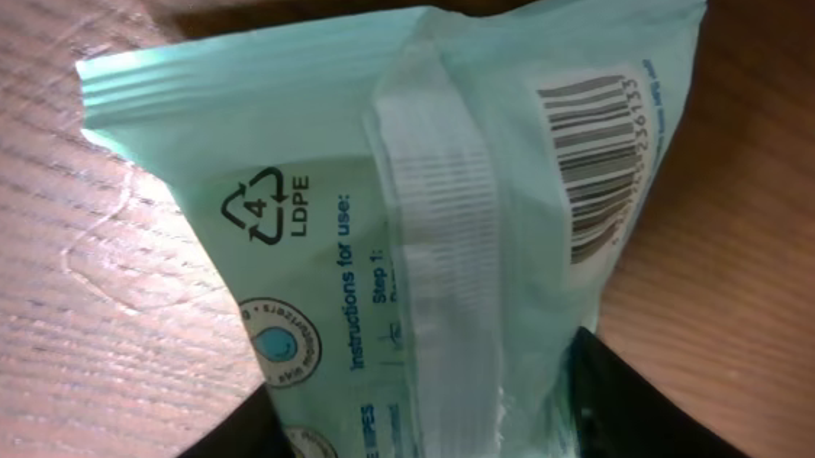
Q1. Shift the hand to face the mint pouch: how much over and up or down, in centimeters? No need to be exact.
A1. Left: 0 cm, up: 5 cm

